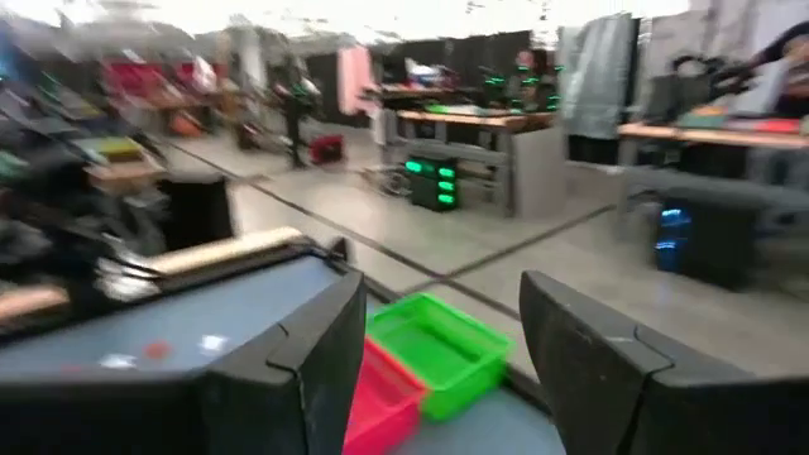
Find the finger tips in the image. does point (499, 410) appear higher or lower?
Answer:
In the image, point (499, 410) appears lower than the finger tips.
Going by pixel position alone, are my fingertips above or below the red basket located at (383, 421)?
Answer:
The fingertips appear above the red basket located at (383, 421) in the photo.
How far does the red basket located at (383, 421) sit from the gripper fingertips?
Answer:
That's about 0.284 m.
